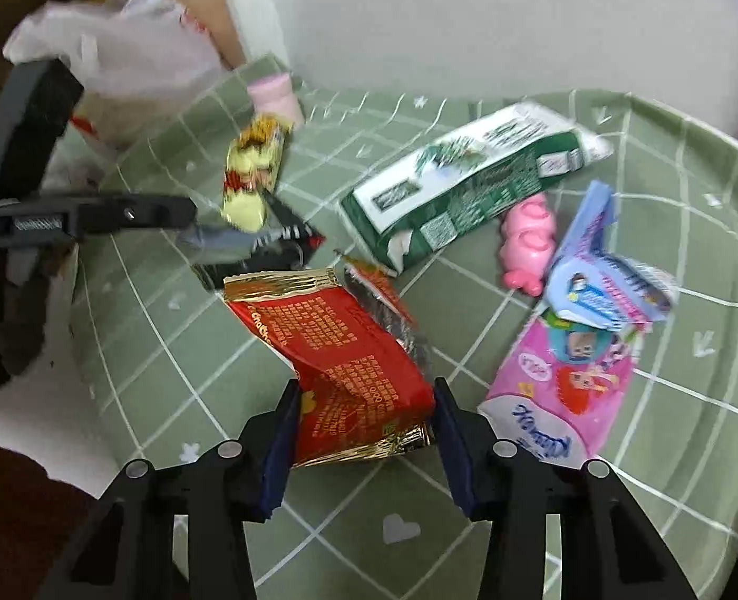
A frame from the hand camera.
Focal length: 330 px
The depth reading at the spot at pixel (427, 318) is 14.7 cm.
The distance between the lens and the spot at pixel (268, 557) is 9.3 cm.
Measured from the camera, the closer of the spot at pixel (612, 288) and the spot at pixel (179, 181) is the spot at pixel (612, 288).
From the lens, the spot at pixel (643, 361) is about 10.9 cm away.
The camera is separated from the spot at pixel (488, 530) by 9.1 cm.
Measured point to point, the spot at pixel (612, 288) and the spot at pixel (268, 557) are 18.6 cm apart.
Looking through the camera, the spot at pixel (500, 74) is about 22.6 cm away.
